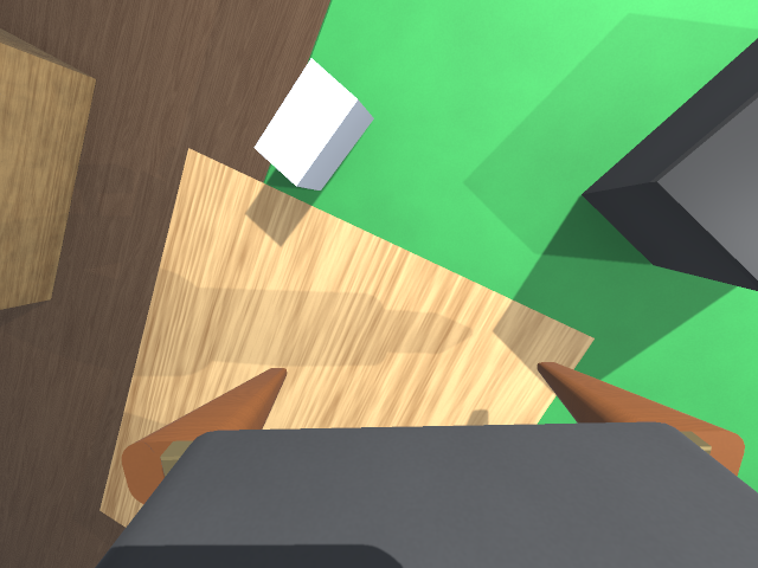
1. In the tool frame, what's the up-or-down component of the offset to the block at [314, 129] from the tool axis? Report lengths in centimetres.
up: 9.2 cm
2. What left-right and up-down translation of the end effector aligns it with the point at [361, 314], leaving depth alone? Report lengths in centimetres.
left: 2.2 cm / up: 0.5 cm
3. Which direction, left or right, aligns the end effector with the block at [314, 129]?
left
